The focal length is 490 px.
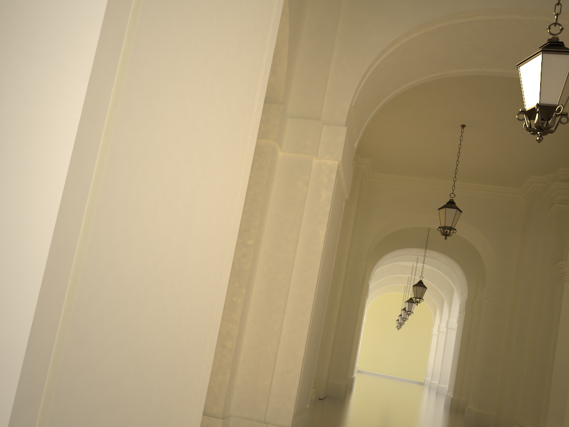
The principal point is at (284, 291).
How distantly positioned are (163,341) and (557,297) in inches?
459

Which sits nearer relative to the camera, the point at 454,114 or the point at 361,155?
the point at 454,114

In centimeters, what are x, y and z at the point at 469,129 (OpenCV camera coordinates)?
(403, -353, 1062)

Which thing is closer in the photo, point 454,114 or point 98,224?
point 98,224

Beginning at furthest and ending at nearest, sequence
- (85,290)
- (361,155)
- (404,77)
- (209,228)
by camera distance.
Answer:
(361,155) → (404,77) → (209,228) → (85,290)

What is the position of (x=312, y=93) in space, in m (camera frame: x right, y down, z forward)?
(0.34, -2.38, 5.86)

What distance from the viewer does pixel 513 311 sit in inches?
504

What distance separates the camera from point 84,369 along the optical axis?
56.7 inches

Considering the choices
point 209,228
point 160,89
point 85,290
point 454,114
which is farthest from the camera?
point 454,114

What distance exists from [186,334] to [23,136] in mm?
1086

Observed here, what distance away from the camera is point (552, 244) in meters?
11.6

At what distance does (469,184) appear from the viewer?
44.7 feet

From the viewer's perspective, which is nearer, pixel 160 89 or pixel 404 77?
pixel 160 89

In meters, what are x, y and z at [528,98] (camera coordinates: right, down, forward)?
(1.96, -1.54, 3.90)

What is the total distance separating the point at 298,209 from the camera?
5.70m

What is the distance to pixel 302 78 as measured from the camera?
5907 millimetres

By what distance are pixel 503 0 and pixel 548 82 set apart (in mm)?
2622

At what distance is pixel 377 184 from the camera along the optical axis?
14.3 metres

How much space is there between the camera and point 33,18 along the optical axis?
4.31 feet

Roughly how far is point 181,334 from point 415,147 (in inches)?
441

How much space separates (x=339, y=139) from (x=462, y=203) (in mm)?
9152

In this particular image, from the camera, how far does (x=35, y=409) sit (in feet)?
4.12

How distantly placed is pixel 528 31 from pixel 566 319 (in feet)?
23.3
